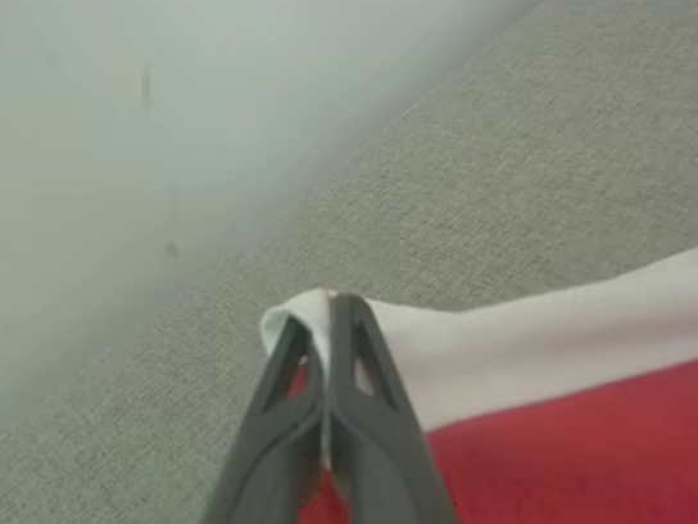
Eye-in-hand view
**What's the distance from my viewpoint to the spot at pixel (90, 263)? Tell me briefly.**
Looks like 0.330 metres.

**i need the depth for the spot at pixel (258, 267)
Tell me briefly.**
Approximately 0.212 metres.

**Need depth of the spot at pixel (96, 511) from the camera. Tell me briefly.**
The depth is 0.151 metres.

**Tell me the distance from the camera to the spot at pixel (508, 257). Tell me briefly.**
The depth is 0.190 metres.

**How far away does the spot at pixel (570, 236) sit from the point where this was shot? Tell me briefly.**
Looks like 0.192 metres.

**What distance is the spot at pixel (448, 188) from the camera at? Tell me briefly.**
About 0.223 metres from the camera.

**How distant is the spot at pixel (570, 236) from the spot at pixel (661, 40)? Tell me briefly.**
It comes to 0.127 metres.

